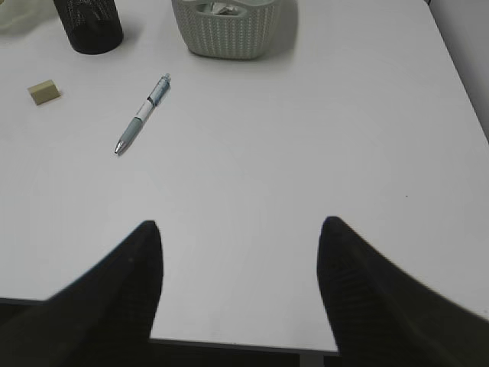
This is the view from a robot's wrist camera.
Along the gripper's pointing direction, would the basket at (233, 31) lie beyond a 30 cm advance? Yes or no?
Yes.
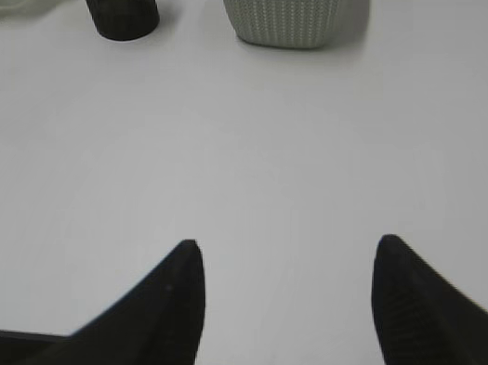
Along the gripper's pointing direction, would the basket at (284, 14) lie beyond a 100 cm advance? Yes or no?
No.
